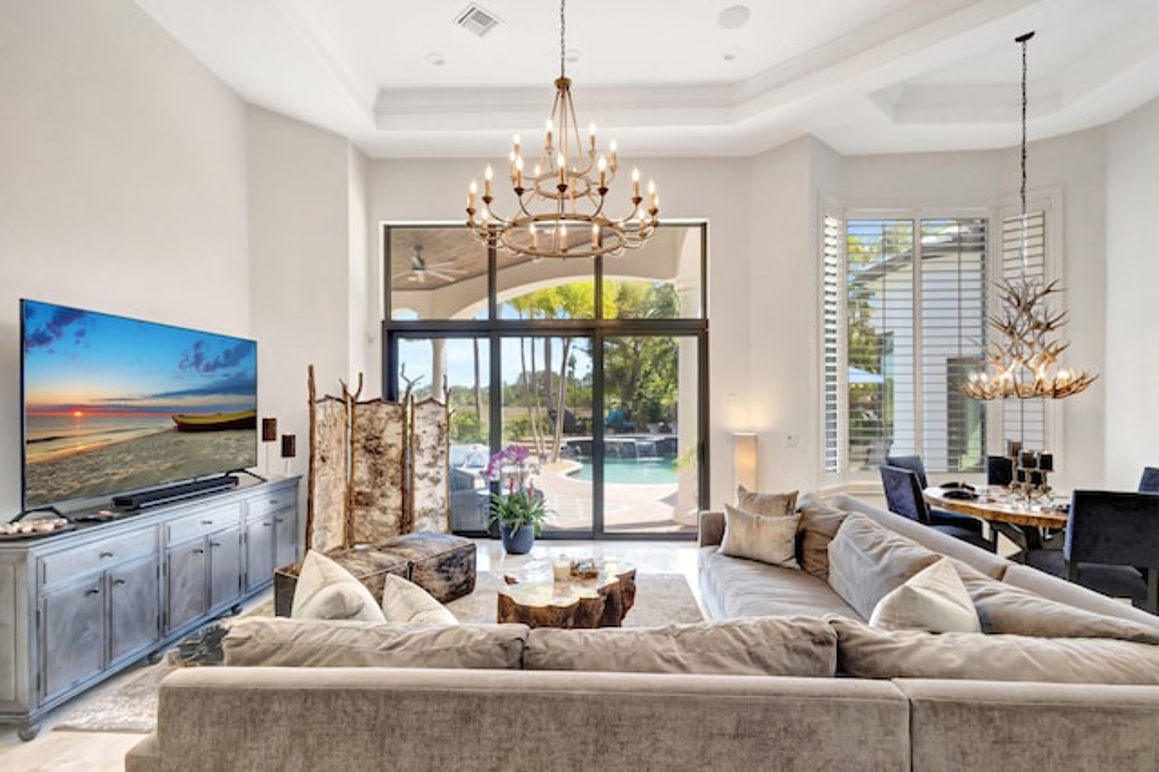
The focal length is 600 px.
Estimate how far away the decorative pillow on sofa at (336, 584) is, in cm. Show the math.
Opposite edges: (290, 615), (384, 615)
Physical size: about 29.8 cm
Size in pixels = 384 - 290 = 94 px
Distance = focal length * physical size / size in pixels = 600 * 29.8 / 94 = 190.2 cm
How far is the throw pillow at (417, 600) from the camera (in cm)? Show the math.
Opposite edges: (381, 606), (457, 619)
Physical size: about 25.8 cm
Size in pixels = sqrt((457 - 381)^2 + (619 - 606)^2) = 77 px
Distance = focal length * physical size / size in pixels = 600 * 25.8 / 77 = 201.0 cm
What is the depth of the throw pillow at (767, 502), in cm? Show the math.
Opposite edges: (737, 498), (795, 504)
Physical size: about 37.6 cm
Size in pixels = sqrt((795 - 737)^2 + (504 - 498)^2) = 58 px
Distance = focal length * physical size / size in pixels = 600 * 37.6 / 58 = 389.0 cm
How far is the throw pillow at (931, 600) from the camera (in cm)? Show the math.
Opposite edges: (868, 619), (979, 619)
Physical size: about 35.6 cm
Size in pixels = 979 - 868 = 111 px
Distance = focal length * physical size / size in pixels = 600 * 35.6 / 111 = 192.4 cm
